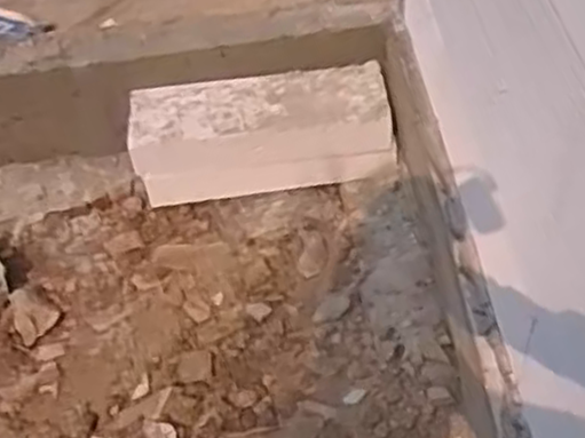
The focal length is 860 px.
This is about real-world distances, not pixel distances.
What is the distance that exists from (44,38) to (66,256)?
0.46m

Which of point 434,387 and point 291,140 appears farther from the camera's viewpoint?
point 291,140

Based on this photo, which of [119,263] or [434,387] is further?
[119,263]

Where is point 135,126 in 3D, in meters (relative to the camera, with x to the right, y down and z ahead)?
(-0.312, -0.185, 1.720)

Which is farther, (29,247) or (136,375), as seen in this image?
(29,247)

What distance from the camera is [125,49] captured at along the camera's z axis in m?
1.76

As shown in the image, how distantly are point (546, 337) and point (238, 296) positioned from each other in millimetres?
819

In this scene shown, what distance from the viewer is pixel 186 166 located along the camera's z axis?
179.3 centimetres

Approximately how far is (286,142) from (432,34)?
39.2cm

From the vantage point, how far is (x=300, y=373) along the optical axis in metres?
1.61

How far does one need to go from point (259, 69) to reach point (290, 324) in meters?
0.56

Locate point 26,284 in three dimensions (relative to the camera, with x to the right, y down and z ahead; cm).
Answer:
(-53.9, 13.2, 175.9)

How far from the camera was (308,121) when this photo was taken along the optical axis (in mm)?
1823

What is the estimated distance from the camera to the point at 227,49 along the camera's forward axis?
181.8cm

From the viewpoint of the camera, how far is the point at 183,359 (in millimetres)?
1658

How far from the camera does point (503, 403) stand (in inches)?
50.35

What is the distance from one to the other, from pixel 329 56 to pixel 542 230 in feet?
2.78

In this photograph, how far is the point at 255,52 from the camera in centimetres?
183.3

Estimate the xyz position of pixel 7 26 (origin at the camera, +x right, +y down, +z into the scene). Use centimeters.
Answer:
(-69.9, -47.3, 212.7)

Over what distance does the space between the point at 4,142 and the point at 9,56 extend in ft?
0.71

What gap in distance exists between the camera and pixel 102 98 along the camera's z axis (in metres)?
1.81
